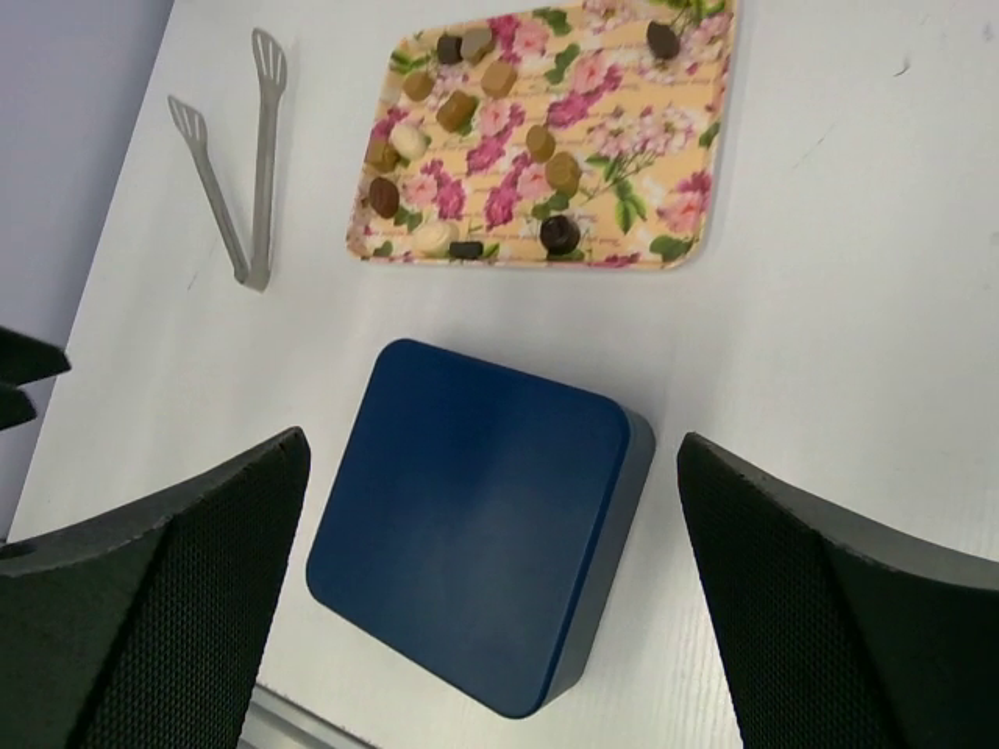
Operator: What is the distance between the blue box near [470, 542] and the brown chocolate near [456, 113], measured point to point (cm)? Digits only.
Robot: 34.0
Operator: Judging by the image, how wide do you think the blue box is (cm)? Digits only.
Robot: 18.6
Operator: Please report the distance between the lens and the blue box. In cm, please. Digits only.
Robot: 35.2
